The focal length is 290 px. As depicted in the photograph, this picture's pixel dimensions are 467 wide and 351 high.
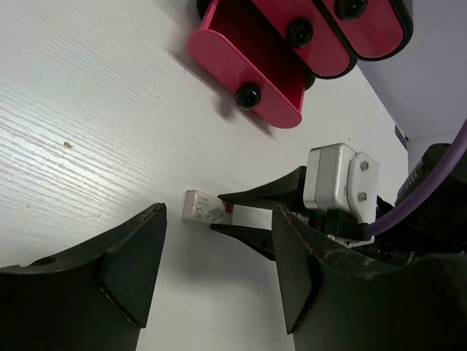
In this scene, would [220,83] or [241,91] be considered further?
[220,83]

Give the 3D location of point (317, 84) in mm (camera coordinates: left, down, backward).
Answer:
(-164, -173, -527)

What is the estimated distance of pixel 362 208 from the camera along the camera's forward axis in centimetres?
17.4

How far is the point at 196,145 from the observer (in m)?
0.317

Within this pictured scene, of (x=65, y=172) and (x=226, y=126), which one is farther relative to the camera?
(x=226, y=126)

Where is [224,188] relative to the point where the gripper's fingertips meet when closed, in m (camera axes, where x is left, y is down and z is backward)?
(-0.001, -0.005, -0.187)

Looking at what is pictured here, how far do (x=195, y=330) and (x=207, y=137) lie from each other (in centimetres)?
20.4

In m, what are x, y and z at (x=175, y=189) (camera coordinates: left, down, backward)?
(0.053, 0.012, -0.291)

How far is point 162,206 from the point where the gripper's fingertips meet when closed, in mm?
28

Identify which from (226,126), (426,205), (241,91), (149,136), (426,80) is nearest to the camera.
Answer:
(426,205)

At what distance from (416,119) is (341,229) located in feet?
2.813

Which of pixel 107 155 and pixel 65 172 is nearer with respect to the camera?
pixel 65 172

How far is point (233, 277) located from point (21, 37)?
0.297 m

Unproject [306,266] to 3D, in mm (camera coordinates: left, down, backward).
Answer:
(-22, 25, -80)

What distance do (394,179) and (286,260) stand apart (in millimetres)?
774

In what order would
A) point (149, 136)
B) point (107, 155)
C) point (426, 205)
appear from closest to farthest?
point (426, 205) → point (107, 155) → point (149, 136)

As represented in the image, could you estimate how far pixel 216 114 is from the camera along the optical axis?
1.126ft

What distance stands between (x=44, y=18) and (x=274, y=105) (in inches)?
9.63

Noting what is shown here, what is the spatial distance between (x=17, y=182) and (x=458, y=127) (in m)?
1.048

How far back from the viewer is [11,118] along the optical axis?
204 mm

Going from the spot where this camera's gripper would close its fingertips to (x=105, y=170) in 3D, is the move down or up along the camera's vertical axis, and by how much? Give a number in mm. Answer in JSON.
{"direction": "up", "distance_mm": 23}

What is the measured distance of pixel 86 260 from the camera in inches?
2.99

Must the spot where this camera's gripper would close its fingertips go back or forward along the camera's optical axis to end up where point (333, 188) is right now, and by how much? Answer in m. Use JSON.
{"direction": "forward", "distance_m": 0.019}

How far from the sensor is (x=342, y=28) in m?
0.311

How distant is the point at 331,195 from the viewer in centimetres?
16.8

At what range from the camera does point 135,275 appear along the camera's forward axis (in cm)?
10.3

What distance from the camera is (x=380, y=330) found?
48 mm
